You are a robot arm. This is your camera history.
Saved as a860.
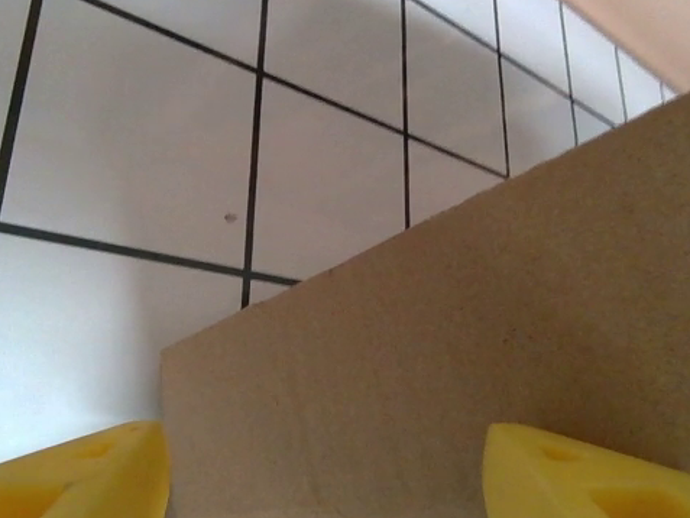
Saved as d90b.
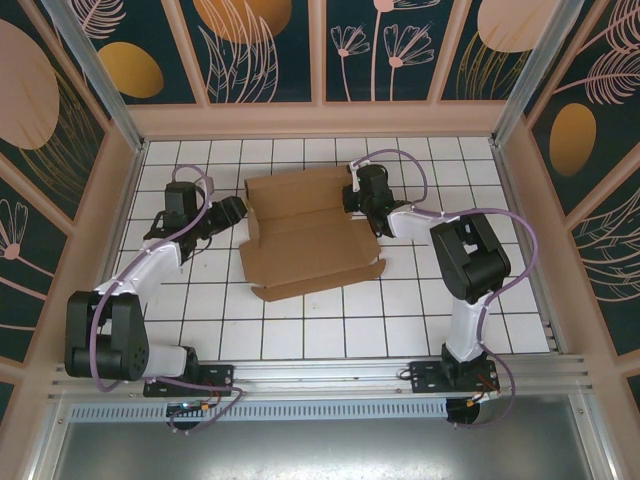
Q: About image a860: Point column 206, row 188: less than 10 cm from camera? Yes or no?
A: no
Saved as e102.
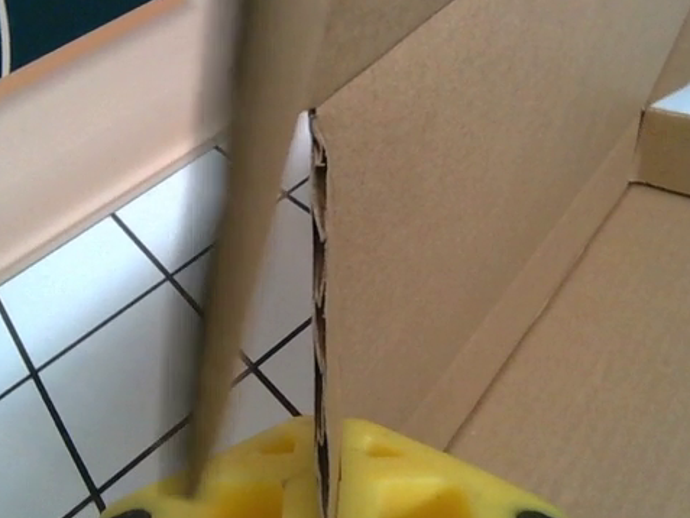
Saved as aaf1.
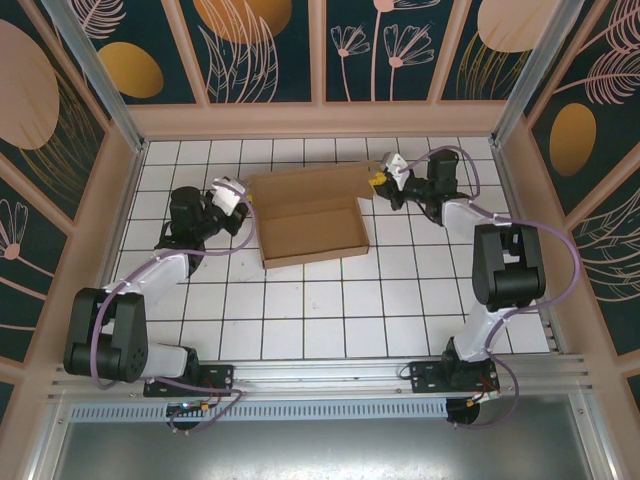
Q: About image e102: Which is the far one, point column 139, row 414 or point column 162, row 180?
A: point column 162, row 180
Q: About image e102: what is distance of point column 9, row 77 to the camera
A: approximately 37.6 cm
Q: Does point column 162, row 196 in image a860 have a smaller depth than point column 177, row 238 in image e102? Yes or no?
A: yes
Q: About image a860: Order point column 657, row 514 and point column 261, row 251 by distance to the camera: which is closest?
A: point column 657, row 514
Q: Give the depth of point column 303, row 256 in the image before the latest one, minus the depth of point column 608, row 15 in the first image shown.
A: -19.8 cm
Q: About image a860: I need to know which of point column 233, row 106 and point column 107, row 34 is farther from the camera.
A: point column 233, row 106
